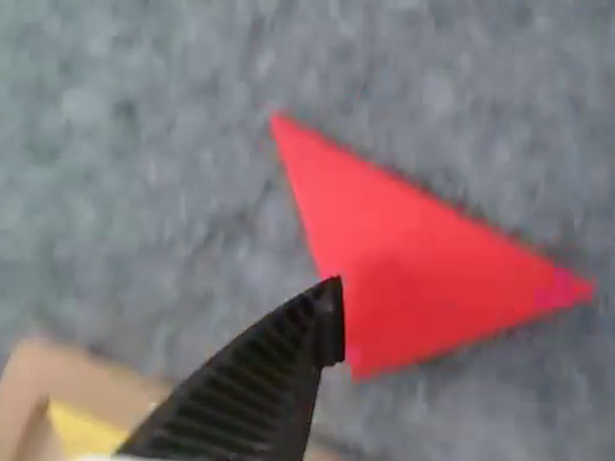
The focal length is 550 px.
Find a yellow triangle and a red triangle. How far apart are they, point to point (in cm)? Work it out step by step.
Yellow triangle: at (83, 433), depth ≈ 13.8 cm
Red triangle: at (434, 281), depth ≈ 14.7 cm
Gap in the image plane ≈ 9.7 cm
Depth gap = 14.7 − 13.8 = 0.9 cm
Total distance = √(gap in the image plane² + depth gap²) = √(9.7² + 0.9²) = 9.7 cm
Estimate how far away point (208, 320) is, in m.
0.147
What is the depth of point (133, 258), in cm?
14.5
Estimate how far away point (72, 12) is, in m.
0.143
